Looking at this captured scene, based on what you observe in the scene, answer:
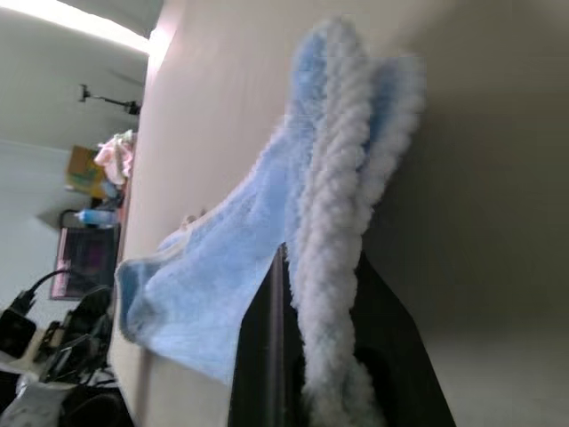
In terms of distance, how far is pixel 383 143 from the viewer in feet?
0.21

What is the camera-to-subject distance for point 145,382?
0.39 m

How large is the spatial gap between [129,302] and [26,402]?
0.20m

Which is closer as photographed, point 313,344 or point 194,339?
point 313,344

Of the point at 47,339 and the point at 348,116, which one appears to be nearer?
the point at 348,116

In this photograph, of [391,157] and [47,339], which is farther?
[47,339]

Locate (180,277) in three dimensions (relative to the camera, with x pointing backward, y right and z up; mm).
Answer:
(-214, -61, -40)

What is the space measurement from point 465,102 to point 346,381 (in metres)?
0.07

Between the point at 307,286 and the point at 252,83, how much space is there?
202 mm

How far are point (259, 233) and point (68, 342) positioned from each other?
366 millimetres

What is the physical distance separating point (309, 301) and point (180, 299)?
18.0 cm

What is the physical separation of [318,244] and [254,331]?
1.9 centimetres

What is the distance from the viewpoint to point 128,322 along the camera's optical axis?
31.8 centimetres

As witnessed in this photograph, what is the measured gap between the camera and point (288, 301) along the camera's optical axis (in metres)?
0.06

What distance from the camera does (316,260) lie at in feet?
0.20

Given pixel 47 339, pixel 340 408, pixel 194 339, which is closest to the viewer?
pixel 340 408

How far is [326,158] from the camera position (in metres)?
0.06

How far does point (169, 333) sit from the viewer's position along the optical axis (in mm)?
248

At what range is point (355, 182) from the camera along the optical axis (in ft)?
0.20

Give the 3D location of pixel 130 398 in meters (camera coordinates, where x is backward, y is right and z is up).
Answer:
(-0.442, -0.190, -0.236)

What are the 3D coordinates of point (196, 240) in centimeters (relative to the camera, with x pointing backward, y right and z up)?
(-20.9, -5.0, -1.6)

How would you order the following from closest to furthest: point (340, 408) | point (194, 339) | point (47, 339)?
point (340, 408), point (194, 339), point (47, 339)

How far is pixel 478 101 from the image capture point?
8.7 centimetres
